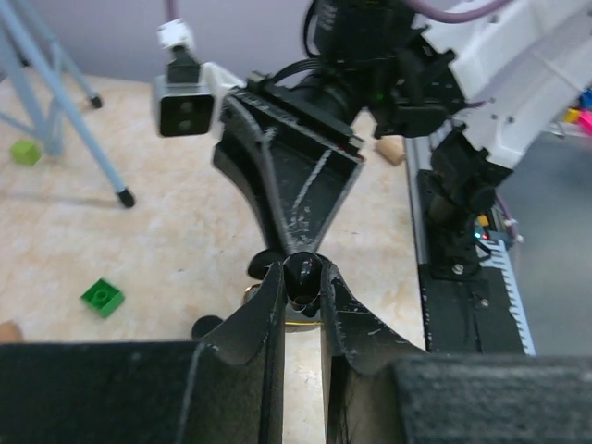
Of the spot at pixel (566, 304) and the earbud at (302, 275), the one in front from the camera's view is the earbud at (302, 275).
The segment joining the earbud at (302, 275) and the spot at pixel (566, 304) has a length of five hundred nineteen millimetres.
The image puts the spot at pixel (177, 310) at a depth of four hundred sixty-seven millimetres.
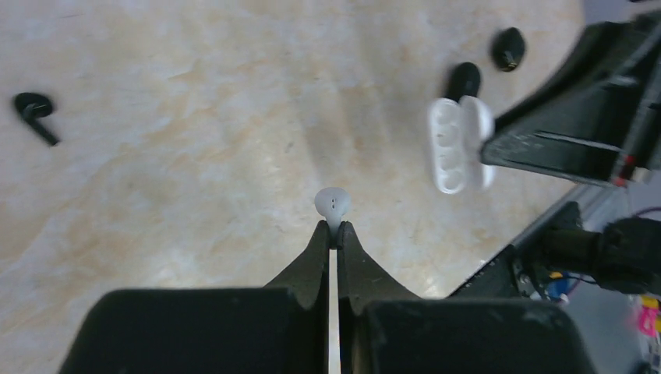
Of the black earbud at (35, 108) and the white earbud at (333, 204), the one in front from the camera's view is the white earbud.
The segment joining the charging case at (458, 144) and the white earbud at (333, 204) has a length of one hundred twenty-seven millimetres.
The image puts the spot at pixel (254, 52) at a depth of two hundred sixty-nine millimetres.
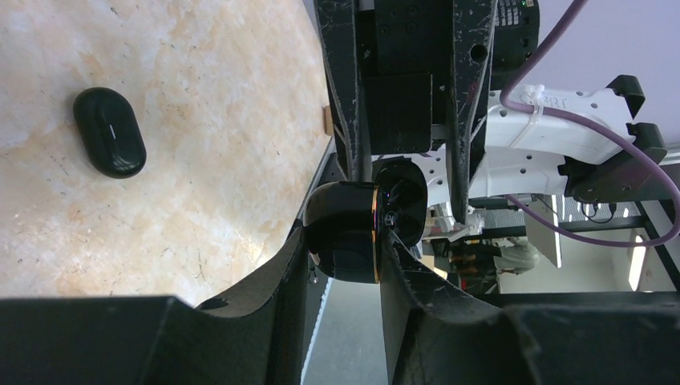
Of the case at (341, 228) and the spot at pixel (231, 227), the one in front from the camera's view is the case at (341, 228).
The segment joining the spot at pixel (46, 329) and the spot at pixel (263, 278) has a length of sixty millimetres.
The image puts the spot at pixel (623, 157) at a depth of three hundred thirty-nine millimetres.
